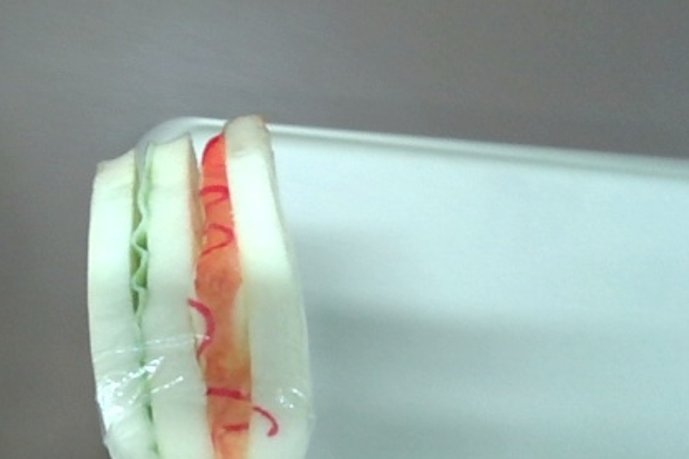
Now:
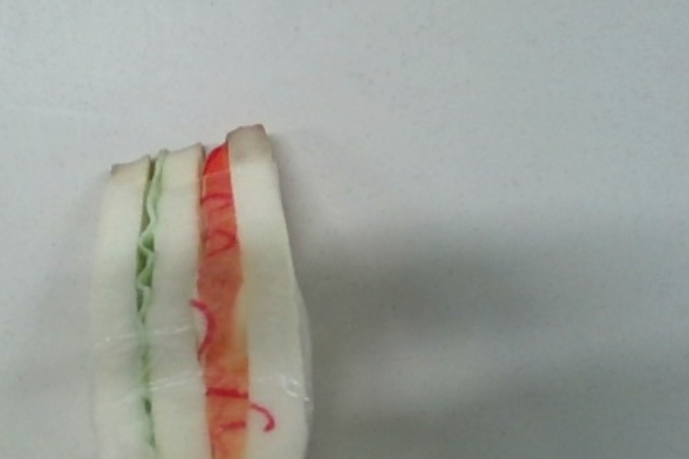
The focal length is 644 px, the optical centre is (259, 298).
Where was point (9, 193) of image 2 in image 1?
[351, 290]
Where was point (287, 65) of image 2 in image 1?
[520, 266]
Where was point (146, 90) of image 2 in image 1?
[442, 258]
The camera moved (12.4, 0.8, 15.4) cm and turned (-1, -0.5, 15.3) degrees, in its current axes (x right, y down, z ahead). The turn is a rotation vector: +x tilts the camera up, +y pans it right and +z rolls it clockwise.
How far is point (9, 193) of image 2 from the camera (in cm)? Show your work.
In image 1: (351, 290)
Lens distortion: small
With the camera's turn undone = (351, 290) rotated by (1, 0.5, -15.3) degrees = (350, 254)
Disparity in x = 350 - 9 = 341 px
Pixels from centre = 350 - 259 = 91 px
Depth = (focal length · move right - pixels from centre · move ahead) / disparity = (644 · 12.4 - 91 · 15.4) / 341 = (7985.6 - 1401.4) / 341 = 6584.2 / 341 = 19.3 cm
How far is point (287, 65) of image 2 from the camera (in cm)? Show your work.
In image 1: (520, 266)
Lens distortion: small
With the camera's turn undone = (520, 266) rotated by (1, 0.5, -15.3) degrees = (508, 186)
Disparity in x = 508 - 287 = 221 px
Pixels from centre = 508 - 259 = 249 px
Depth = (focal length · move right - pixels from centre · move ahead) / disparity = (644 · 12.4 - 249 · 15.4) / 221 = (7985.6 - 3834.6) / 221 = 4151 / 221 = 18.8 cm
